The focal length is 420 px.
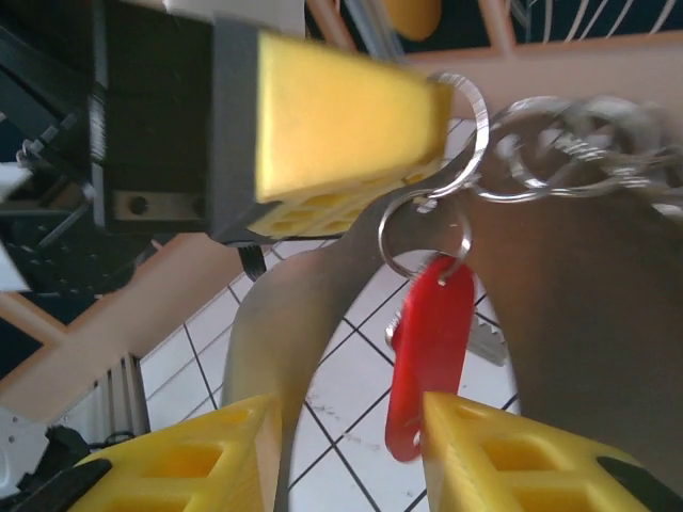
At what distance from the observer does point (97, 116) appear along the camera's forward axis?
119mm

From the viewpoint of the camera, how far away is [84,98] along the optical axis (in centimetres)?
17.4

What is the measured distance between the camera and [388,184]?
9.0 centimetres

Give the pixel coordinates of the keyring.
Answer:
(430, 352)

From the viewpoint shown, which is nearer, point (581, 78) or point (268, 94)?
point (268, 94)

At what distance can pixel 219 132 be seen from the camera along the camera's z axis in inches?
4.29

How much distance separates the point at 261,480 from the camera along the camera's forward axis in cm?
7.6

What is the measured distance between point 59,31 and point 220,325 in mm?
554

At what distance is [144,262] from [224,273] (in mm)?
142

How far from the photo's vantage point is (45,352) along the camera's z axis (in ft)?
2.276

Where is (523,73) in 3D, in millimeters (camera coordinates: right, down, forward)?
(261, -268, 598)

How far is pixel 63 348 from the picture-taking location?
2.317ft

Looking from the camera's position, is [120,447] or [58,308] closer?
[120,447]

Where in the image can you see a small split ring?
(422,229)

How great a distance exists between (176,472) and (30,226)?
194mm

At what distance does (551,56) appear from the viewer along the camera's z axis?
546 millimetres

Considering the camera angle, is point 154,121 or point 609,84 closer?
point 154,121

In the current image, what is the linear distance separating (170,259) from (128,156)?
2.174ft

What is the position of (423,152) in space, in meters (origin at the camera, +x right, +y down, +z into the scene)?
(0.016, -0.021, 0.080)
